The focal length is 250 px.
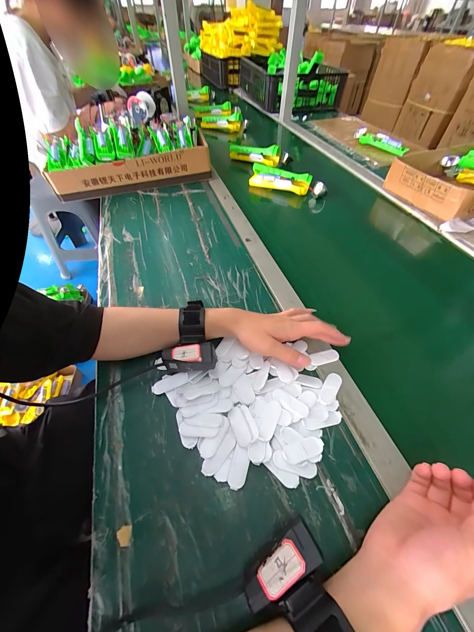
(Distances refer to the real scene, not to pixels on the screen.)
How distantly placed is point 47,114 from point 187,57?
146.3 centimetres

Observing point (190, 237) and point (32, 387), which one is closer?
point (190, 237)

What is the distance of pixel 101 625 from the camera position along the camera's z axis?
0.22m

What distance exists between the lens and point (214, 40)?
1.44m

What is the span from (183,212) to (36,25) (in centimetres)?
101.6

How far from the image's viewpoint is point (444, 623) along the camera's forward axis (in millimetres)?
212

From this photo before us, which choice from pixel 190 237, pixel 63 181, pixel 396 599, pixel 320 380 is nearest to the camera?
pixel 396 599

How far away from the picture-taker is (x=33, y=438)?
42.7 centimetres

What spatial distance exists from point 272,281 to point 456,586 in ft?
1.33

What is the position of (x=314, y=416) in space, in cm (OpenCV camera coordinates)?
(9.7, 12.5, 31.6)

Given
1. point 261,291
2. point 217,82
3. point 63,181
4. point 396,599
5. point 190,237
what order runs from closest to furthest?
point 396,599 → point 261,291 → point 190,237 → point 63,181 → point 217,82

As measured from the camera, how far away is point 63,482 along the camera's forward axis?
0.42m

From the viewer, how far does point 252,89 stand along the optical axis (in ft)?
4.26

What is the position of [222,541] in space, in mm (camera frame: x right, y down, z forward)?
(-14, 222, 250)

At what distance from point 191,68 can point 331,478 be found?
253.1cm

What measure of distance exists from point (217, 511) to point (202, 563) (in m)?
0.04

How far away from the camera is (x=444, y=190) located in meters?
0.56

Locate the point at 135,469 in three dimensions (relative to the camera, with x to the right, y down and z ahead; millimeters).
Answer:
(-115, 175, 288)

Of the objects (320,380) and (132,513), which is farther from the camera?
(320,380)

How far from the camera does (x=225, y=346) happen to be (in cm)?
38.0

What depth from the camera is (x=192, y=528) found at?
25.6 cm

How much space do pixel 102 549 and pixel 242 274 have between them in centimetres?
41.8

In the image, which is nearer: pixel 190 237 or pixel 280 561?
pixel 280 561
